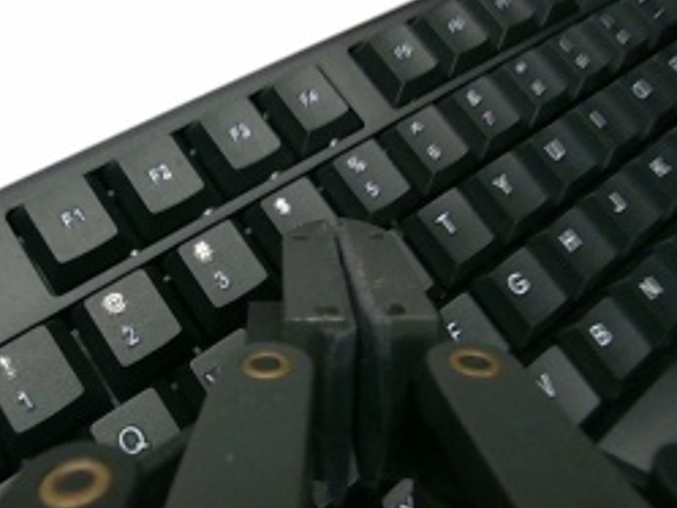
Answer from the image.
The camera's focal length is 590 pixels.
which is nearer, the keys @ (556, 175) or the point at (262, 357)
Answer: The point at (262, 357)
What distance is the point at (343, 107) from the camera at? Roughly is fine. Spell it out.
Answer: Thirteen centimetres
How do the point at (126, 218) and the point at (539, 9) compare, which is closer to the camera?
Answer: The point at (126, 218)
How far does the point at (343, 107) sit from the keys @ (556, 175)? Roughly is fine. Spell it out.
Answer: Five centimetres
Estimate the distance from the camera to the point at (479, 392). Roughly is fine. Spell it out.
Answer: Seven centimetres
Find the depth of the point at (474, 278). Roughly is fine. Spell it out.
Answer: Thirteen centimetres
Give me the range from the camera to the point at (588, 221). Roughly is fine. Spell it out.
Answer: Fourteen centimetres
